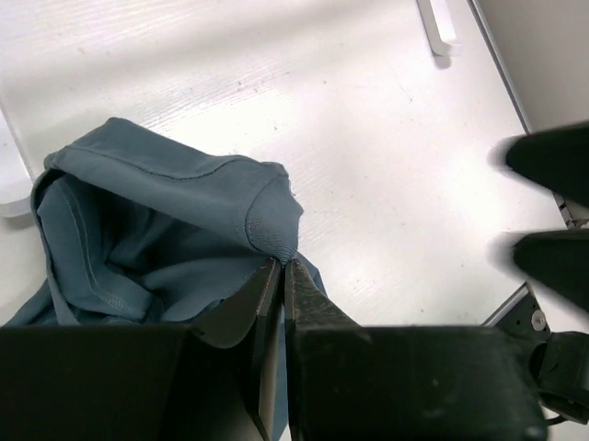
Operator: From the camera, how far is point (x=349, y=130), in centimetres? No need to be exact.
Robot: Close to 42 cm.
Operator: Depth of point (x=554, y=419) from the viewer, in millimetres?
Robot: I'd say 453 mm.
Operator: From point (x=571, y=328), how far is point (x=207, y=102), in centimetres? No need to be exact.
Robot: Straight line: 62 cm.
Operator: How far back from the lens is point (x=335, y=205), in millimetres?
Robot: Close to 410 mm.
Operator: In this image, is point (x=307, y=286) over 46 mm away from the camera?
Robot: Yes.
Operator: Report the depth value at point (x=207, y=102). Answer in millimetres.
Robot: Somewhere near 362 mm.
